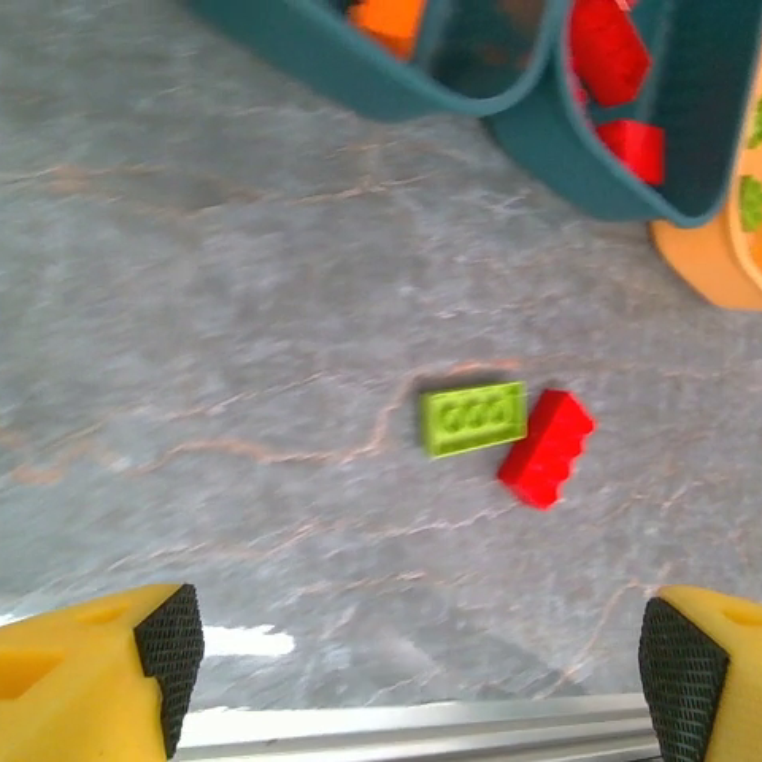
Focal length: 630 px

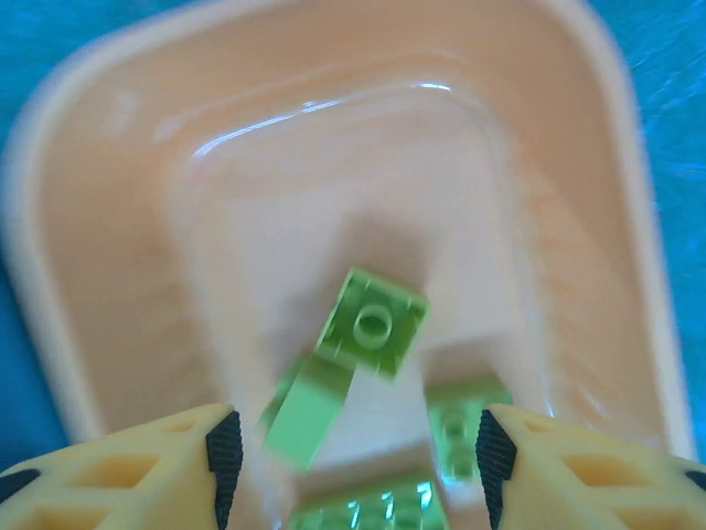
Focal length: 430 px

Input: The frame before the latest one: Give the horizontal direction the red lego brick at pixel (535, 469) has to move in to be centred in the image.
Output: left
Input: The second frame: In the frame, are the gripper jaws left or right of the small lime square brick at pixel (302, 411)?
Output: right
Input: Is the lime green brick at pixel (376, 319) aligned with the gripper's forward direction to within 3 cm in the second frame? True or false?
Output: true
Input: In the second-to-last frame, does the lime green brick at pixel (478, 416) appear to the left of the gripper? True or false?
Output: false
